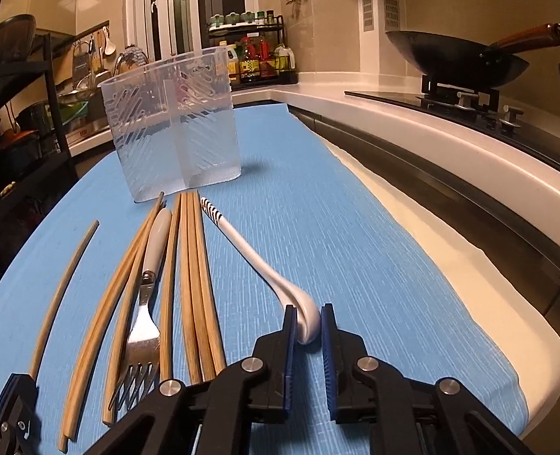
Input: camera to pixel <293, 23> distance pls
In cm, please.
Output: ~102.0cm
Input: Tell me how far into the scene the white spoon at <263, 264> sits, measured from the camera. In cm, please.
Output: ~16.1cm
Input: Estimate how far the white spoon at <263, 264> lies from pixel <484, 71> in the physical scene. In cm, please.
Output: ~53.1cm
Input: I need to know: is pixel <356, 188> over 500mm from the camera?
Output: no
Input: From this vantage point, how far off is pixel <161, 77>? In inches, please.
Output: ~8.8in
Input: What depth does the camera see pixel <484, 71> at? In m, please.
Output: ~0.327m
